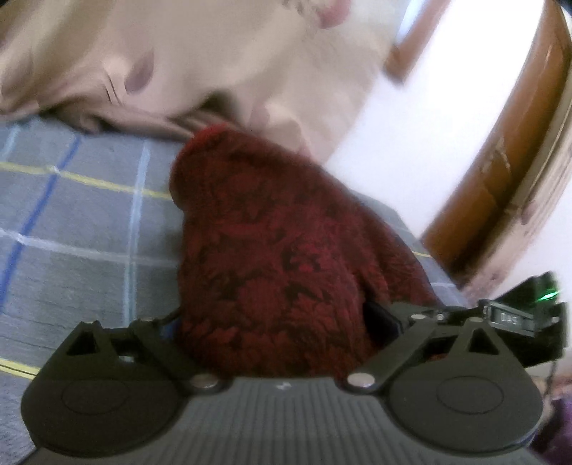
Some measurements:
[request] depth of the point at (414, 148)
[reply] About 66.8 centimetres.
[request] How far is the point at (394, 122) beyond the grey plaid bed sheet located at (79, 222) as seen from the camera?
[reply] Roughly 38.4 centimetres farther from the camera.
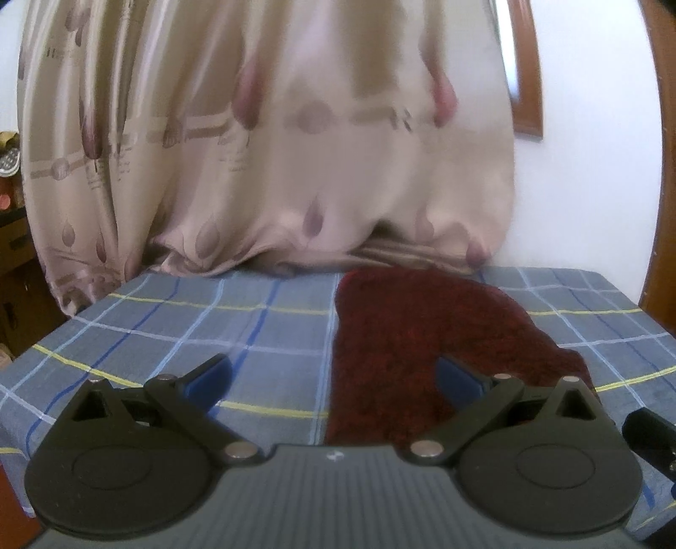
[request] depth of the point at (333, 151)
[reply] About 62.0 centimetres.
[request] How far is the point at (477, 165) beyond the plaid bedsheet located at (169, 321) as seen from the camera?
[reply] Roughly 13.9 centimetres farther from the camera.
